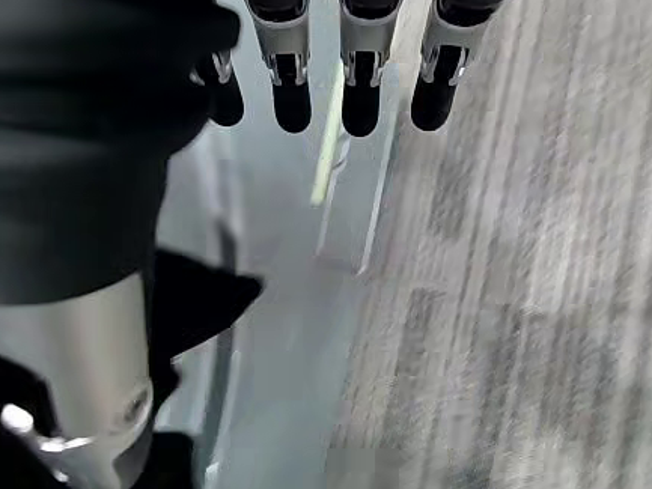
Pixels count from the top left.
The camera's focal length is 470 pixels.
Query: Which one is deeper in the image, the surface at (x=234, y=358) or the surface at (x=60, y=246)?
Result: The surface at (x=234, y=358).
Query: Estimate the camera's range to the surface at (x=23, y=410). I need it in inches.
Result: Approx. 3 inches.
Query: Looking at this photo, is the surface at (x=249, y=54) or the surface at (x=127, y=274) farther from where the picture was taken?
Result: The surface at (x=249, y=54).
Query: Is the camera closer to the surface at (x=231, y=172) than to the surface at (x=63, y=444)? Return a boolean.
Result: False
Query: Give an estimate of the distance between the surface at (x=231, y=172) and the surface at (x=23, y=410). I need it in inches.
Result: Approx. 5 inches.
Query: Report the point-to-point distance between the surface at (x=234, y=358) and the surface at (x=249, y=54). I need it in inches.
Result: Approx. 5 inches.
